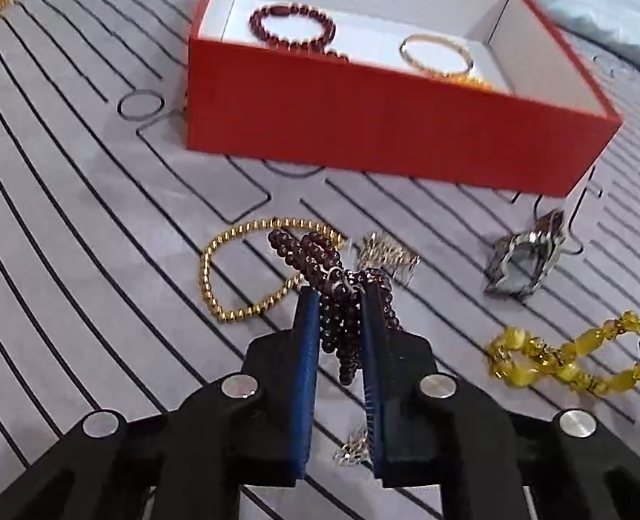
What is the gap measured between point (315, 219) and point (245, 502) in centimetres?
12.8

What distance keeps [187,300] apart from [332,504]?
0.316 feet

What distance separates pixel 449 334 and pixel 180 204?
133 millimetres

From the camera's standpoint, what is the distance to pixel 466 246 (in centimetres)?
22.3

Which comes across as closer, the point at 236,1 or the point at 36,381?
the point at 36,381

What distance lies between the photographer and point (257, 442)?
73mm

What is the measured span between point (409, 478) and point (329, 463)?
0.307ft

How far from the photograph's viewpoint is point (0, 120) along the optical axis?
19.7cm

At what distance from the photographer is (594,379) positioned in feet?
0.619

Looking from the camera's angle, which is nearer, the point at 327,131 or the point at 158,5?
the point at 327,131

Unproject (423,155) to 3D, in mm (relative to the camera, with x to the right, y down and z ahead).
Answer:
(53, -52, 222)

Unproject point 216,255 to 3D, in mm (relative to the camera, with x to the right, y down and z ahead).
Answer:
(-44, -1, 191)

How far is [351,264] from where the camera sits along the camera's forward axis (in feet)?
0.671

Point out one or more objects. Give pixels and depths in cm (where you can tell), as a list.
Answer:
- bed [4, 218]: 17.2 cm
- dark red bead string [342, 329]
- red box [397, 136]: 21.0 cm

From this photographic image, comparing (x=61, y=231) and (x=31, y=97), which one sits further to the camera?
(x=31, y=97)

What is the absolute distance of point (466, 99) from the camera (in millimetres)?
189

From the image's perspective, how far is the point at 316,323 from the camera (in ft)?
0.357

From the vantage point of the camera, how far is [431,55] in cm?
31.3
